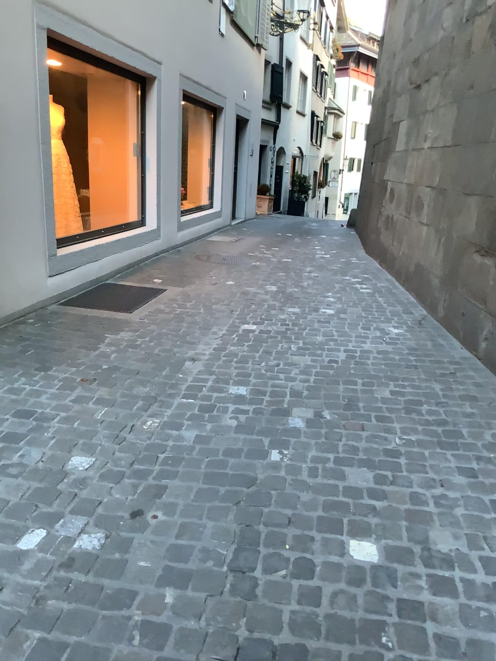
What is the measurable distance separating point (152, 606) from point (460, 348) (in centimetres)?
283

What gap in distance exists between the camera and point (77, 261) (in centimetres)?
482

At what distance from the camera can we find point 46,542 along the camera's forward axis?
5.94ft

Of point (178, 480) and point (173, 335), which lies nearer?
point (178, 480)

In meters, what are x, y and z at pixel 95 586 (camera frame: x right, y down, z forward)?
(-0.45, 0.79, 1.64)

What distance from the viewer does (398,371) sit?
330cm

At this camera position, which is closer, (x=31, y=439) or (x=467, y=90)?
(x=31, y=439)

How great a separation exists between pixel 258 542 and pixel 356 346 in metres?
2.13

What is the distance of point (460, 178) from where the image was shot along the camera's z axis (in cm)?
428

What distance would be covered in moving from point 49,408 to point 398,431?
5.56 feet

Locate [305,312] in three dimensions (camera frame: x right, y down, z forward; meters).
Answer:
(0.48, -0.09, 4.55)

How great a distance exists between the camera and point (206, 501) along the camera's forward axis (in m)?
2.06

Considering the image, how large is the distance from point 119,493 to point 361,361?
188cm

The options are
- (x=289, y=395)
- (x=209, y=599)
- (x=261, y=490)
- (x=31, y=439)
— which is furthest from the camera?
(x=289, y=395)

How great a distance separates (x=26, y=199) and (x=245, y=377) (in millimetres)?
2093

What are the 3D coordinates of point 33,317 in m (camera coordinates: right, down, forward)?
(-1.59, -0.04, 4.10)

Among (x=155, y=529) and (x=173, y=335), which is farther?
(x=173, y=335)

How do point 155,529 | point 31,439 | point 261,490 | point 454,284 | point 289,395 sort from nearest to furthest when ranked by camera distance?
point 155,529 → point 261,490 → point 31,439 → point 289,395 → point 454,284

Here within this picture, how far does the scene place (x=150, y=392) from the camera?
297 cm

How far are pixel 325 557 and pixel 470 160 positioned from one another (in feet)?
11.1

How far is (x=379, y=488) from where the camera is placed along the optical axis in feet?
7.01

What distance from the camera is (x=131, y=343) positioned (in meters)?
3.69

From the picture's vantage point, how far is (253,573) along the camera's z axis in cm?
169
